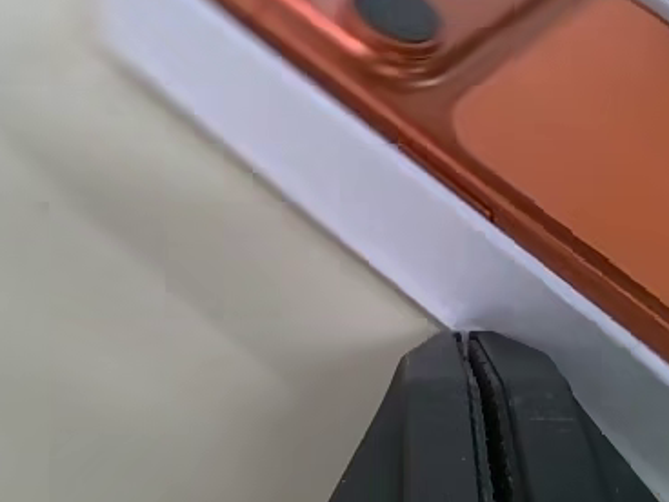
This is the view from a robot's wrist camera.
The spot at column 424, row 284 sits 0.10 m from the camera.
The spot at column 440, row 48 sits 0.10 m from the camera.
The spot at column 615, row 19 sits 0.13 m from the camera.
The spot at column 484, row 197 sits 0.09 m from the camera.
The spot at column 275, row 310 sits 0.10 m from the camera.
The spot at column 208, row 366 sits 0.09 m from the camera.
